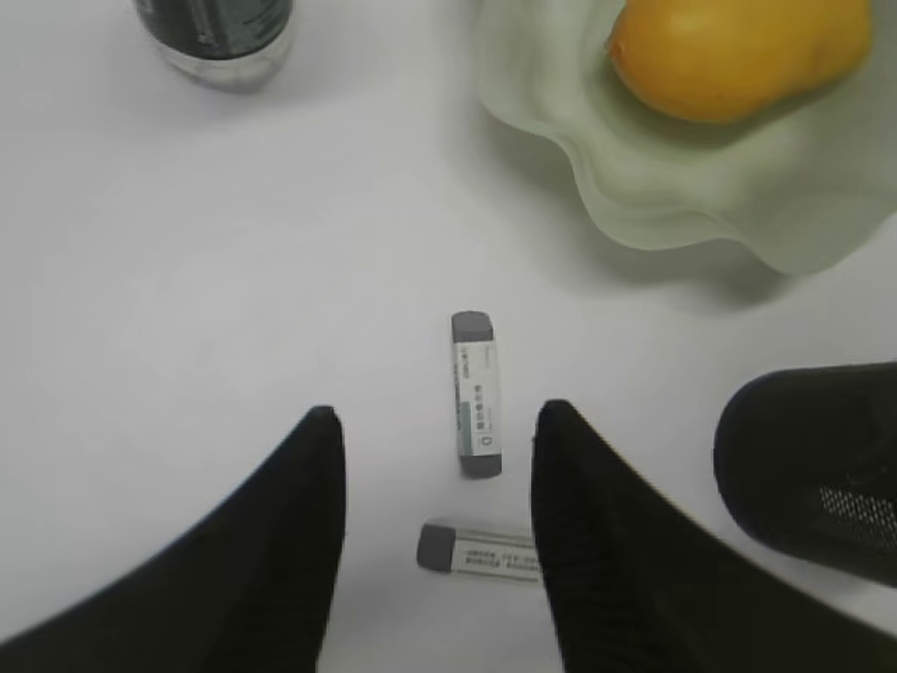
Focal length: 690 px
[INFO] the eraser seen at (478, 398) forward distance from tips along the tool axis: 0.127 meters
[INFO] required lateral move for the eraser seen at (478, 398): right
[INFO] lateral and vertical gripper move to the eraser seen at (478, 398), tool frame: 0.015 meters right, 0.067 meters down
